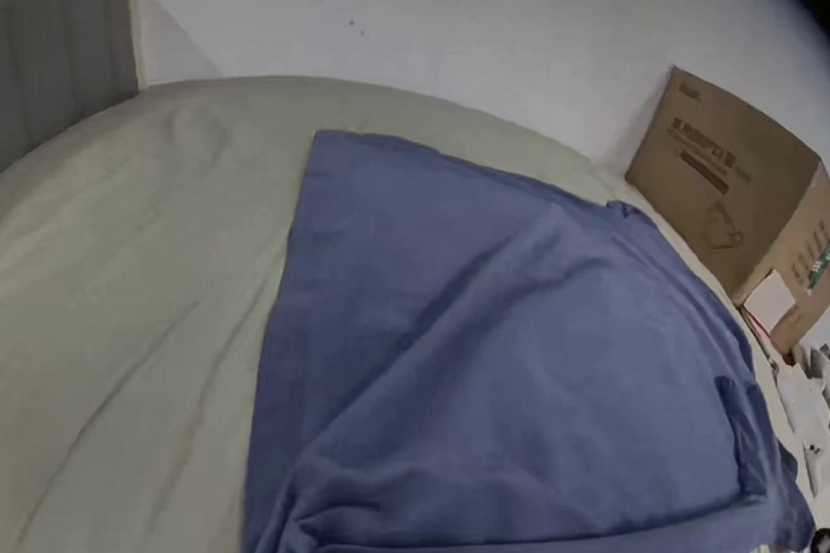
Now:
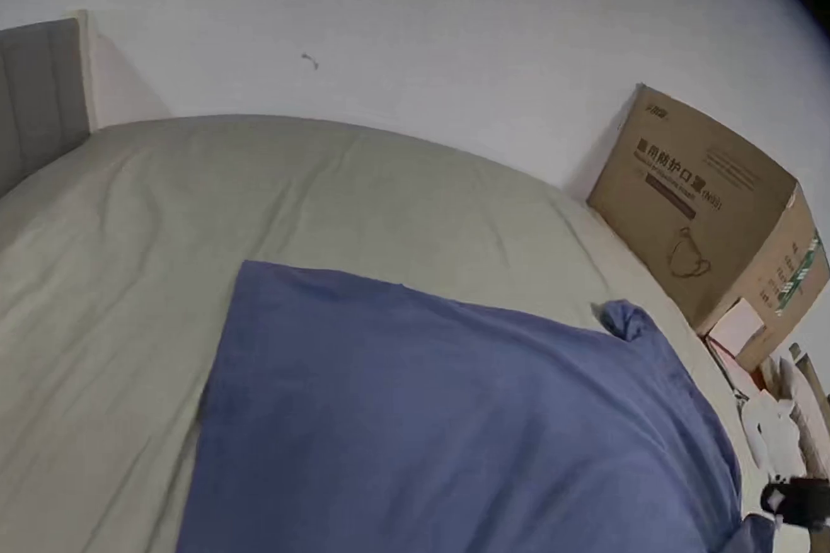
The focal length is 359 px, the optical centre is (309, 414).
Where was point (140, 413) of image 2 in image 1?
[219, 251]
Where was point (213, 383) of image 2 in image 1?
[294, 233]
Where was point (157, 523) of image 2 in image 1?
[236, 333]
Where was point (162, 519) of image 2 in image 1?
[241, 330]
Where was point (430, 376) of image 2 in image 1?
[497, 254]
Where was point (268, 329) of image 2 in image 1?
[344, 203]
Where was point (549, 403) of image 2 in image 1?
[606, 300]
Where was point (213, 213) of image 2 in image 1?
[278, 133]
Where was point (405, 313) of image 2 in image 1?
[468, 210]
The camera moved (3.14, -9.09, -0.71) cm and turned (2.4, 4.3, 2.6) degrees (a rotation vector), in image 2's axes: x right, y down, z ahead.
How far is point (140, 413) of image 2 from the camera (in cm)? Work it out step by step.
Same point in image 1: (219, 251)
Lens distortion: too large to triangulate
Depth by eye ≈ 21.4 cm
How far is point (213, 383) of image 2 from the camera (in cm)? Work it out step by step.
Same point in image 1: (294, 233)
Lens distortion: too large to triangulate
Depth by eye ≈ 23.2 cm
